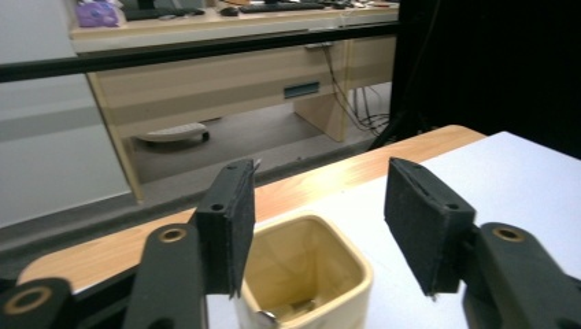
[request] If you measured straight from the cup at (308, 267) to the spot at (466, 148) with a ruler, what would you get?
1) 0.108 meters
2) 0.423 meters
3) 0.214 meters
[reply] 2)
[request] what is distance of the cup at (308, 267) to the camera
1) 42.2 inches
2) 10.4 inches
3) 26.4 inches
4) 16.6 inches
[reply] 2)
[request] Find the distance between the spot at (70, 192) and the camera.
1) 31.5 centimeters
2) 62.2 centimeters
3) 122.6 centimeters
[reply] 3)
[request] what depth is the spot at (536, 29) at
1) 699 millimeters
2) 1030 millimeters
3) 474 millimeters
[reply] 2)
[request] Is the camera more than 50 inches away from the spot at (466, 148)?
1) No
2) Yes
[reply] 1)
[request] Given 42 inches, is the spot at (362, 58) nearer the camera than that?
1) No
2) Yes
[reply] 1)
